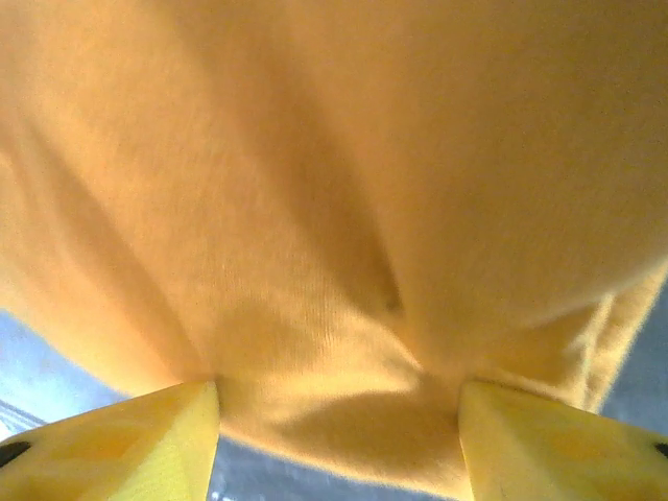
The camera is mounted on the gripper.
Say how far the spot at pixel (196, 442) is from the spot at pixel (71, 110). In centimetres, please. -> About 8.5 cm.
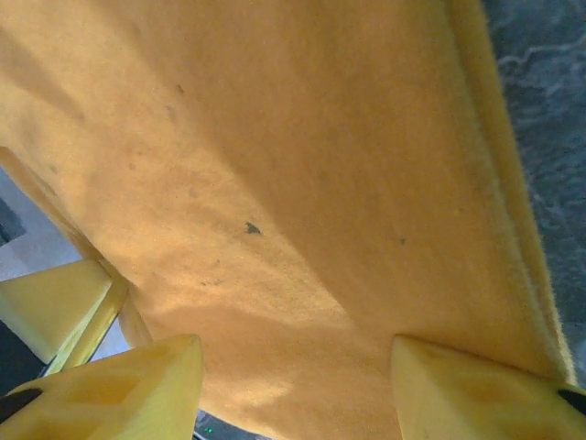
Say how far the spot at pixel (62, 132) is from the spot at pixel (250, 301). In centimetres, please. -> About 8.0 cm.
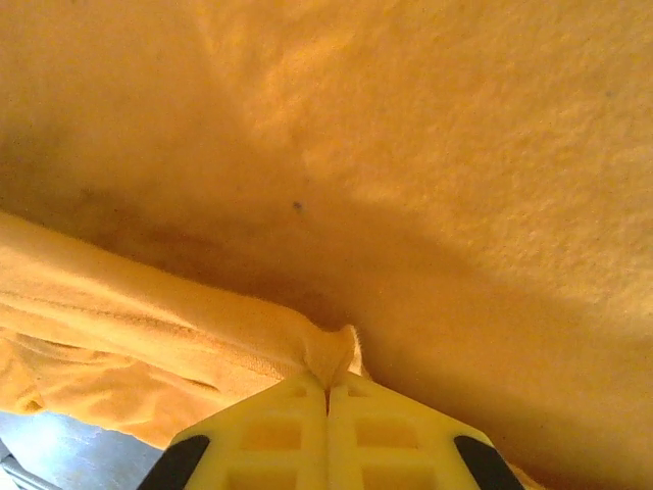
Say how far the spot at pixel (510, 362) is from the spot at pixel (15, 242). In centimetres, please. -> About 15.4 cm.
